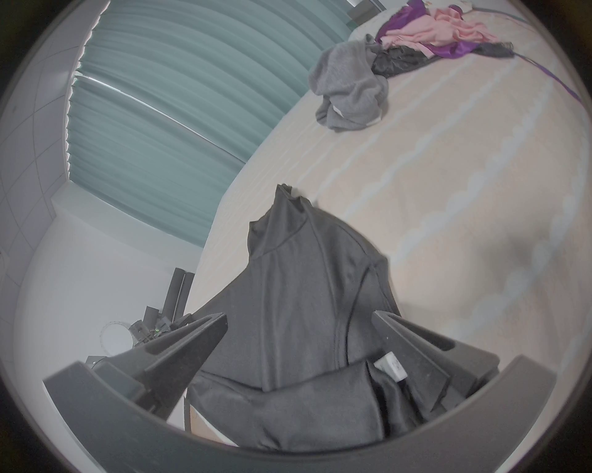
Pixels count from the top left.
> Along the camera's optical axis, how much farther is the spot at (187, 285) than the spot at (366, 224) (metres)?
1.691 meters
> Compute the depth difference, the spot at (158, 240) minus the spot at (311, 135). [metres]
1.535 meters
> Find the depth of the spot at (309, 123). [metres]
0.438 meters
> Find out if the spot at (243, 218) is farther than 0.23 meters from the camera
yep
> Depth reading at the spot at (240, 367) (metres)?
0.209 meters
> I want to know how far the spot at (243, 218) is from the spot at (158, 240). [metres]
2.327 meters
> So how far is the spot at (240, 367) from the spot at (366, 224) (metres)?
0.289 meters
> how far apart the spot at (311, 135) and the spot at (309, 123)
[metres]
0.114 meters
